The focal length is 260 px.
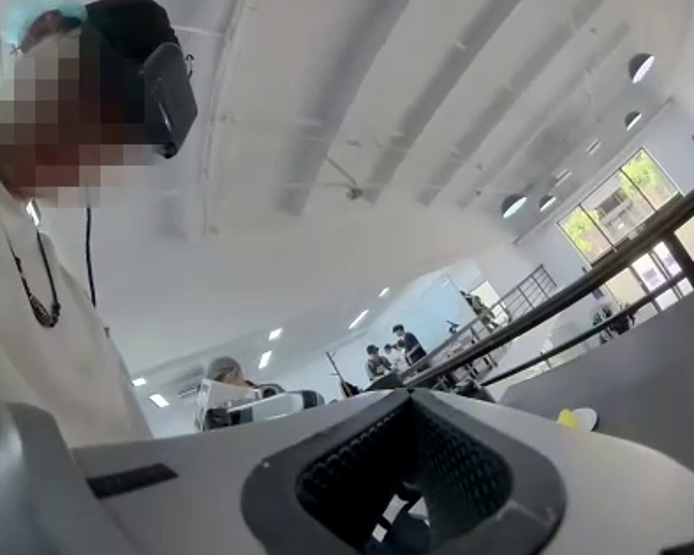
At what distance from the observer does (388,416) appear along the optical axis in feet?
0.304

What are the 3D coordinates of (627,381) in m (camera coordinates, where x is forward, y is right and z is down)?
(0.296, 0.491, 0.202)

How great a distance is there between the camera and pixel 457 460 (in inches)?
2.94

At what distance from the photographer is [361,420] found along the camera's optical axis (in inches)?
3.44

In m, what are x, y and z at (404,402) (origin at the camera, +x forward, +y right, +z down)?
(0.098, 0.021, 0.050)

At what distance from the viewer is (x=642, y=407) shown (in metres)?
0.227

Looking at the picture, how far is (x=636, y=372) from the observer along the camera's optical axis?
287mm

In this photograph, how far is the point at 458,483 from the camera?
73mm

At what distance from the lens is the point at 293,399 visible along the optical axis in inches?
9.17

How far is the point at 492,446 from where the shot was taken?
0.062 m

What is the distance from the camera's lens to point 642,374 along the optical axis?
0.891 ft

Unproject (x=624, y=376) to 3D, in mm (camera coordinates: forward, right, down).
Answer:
(314, 506, 200)
